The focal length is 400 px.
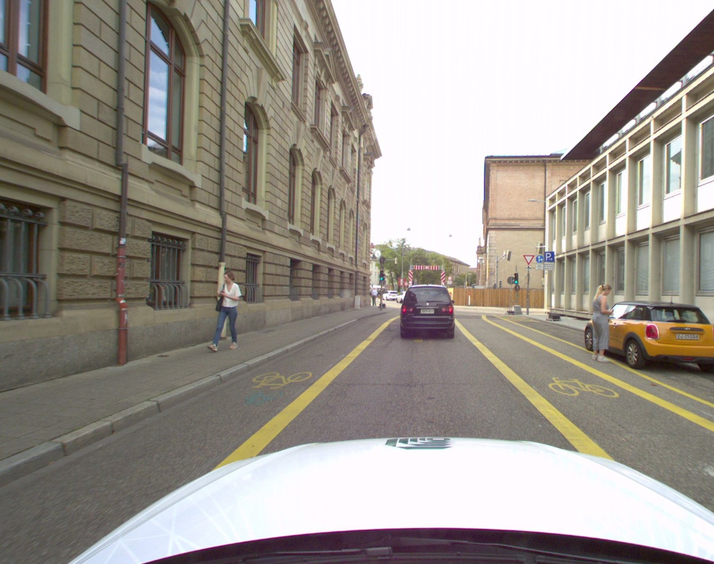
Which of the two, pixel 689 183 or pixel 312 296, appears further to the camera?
pixel 312 296

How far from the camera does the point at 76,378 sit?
6621mm

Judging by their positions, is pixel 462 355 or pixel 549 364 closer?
pixel 549 364

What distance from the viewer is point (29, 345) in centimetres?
614

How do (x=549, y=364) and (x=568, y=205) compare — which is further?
(x=568, y=205)

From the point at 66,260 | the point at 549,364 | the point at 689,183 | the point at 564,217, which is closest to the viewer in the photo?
the point at 66,260

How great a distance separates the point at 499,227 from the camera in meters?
46.8

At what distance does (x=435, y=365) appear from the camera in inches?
313

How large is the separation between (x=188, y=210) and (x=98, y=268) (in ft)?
9.25

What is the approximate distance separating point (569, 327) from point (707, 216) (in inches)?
281

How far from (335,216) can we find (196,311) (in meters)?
16.1

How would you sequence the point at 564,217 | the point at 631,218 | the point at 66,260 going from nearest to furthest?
the point at 66,260
the point at 631,218
the point at 564,217

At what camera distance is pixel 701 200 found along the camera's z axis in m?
11.8

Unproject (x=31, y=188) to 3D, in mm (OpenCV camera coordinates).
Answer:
(-4463, -1287, 6275)

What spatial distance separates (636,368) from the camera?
7.49 m

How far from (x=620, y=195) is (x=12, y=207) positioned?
21128mm

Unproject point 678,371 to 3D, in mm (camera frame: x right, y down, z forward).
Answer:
(6591, 1808, 7215)

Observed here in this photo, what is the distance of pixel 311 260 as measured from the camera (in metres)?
20.0

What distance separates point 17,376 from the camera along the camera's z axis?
6.00 metres

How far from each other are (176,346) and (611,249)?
1879cm

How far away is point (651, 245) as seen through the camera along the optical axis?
46.5 feet

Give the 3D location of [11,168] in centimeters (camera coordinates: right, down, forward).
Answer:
(-449, -147, 599)

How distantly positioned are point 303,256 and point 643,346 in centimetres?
1418
